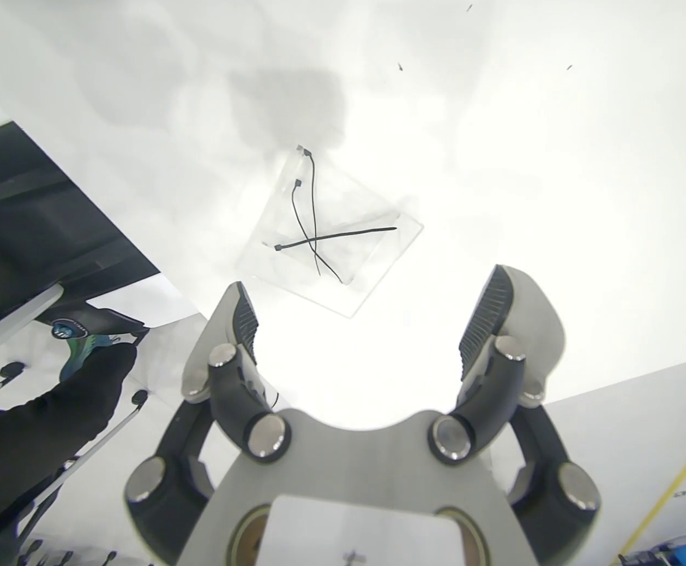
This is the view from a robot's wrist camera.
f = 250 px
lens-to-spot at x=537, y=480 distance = 0.063 m.
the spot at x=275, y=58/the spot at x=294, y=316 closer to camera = The spot at x=275, y=58.
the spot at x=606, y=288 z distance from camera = 0.229 m.
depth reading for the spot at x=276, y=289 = 0.231 m.
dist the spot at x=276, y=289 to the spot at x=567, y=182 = 0.260 m.
